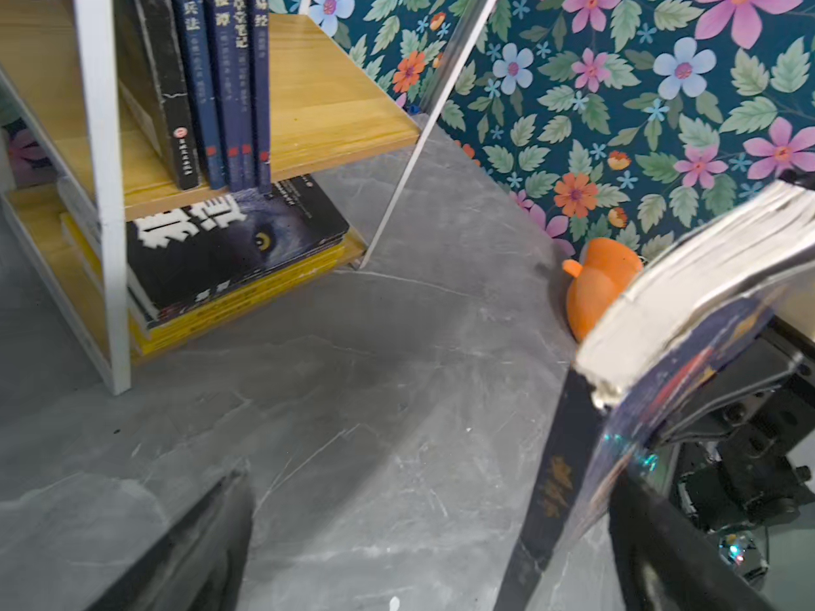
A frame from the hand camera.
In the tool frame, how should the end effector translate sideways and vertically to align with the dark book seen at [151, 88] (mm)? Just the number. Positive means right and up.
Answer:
-134, 56
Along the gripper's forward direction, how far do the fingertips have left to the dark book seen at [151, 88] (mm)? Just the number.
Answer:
163
